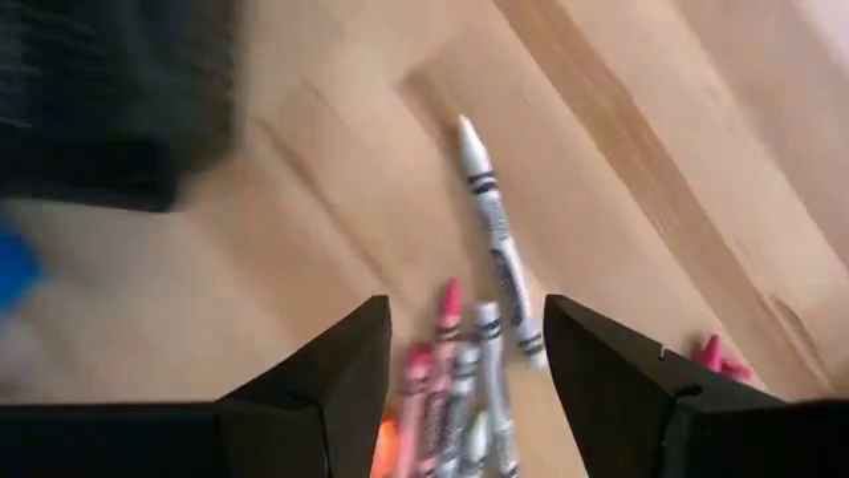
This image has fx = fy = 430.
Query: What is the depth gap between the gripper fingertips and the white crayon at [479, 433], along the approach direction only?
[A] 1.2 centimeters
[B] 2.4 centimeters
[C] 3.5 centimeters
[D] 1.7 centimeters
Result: [C]
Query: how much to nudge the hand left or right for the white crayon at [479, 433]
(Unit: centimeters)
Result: 0.8 centimeters to the right
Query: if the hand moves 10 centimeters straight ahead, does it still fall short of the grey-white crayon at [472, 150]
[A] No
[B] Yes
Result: [A]
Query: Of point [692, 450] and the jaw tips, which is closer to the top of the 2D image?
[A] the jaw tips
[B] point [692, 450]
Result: [A]
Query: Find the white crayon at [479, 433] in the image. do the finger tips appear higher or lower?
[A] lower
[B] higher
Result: [B]
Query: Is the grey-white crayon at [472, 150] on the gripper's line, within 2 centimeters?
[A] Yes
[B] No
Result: [B]
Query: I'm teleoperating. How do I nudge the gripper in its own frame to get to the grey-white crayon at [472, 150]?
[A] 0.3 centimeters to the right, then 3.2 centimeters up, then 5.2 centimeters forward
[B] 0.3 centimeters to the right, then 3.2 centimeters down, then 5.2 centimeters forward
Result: [A]
